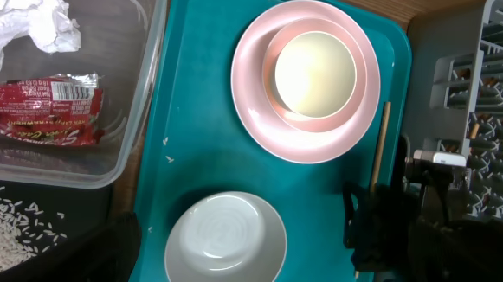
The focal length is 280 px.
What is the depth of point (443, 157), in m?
0.24
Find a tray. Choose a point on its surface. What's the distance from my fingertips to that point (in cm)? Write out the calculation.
Where the fingertips would meet: at (273, 226), depth ≈ 9.5 cm
Tray: at (220, 163), depth ≈ 31.7 cm
Ahead = object depth − fingertip depth = 31.7 − 9.5 = 22.2 cm
Right of the fingertips ≈ -6.2 cm
Down from the fingertips ≈ 0.7 cm
Total distance = √(ahead² + right² + down²) = √(22.2² + (-6.2)² + 0.7²) = 23.1 cm
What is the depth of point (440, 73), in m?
0.34
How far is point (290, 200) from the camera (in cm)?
34.6
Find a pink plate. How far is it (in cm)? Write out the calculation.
Position in the image: (299, 146)
Edges: (305, 0), (305, 163)
Size in pixels = 163 − 0 = 163 px
Physical size ≈ 18.7 cm
Distance from the camera = focal length × physical size / size in pixels = 280 × 18.7 / 163 = 32.1 cm
